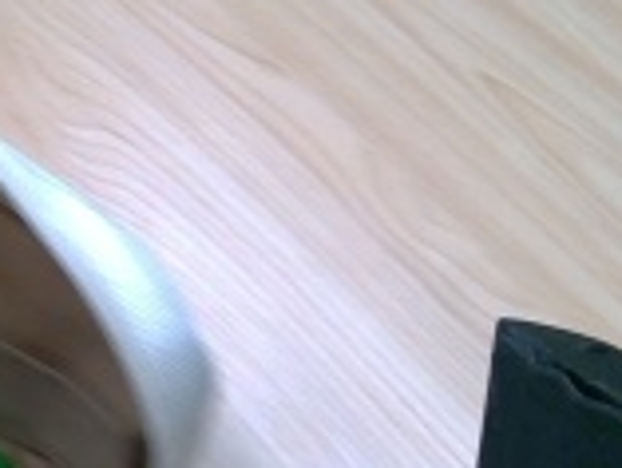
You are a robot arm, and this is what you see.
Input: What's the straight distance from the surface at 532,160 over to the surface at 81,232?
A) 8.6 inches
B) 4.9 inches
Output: A)
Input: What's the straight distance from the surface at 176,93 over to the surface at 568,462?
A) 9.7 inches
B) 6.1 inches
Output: A)
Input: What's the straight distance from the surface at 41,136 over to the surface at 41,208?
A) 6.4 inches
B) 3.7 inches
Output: A)
